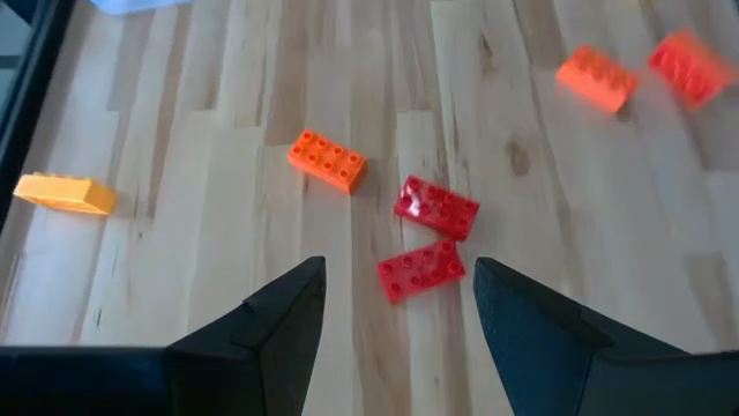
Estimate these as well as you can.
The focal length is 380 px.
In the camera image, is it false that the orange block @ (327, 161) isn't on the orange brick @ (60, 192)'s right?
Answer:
Yes
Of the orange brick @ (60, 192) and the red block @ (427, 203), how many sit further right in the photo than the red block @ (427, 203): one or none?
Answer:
None
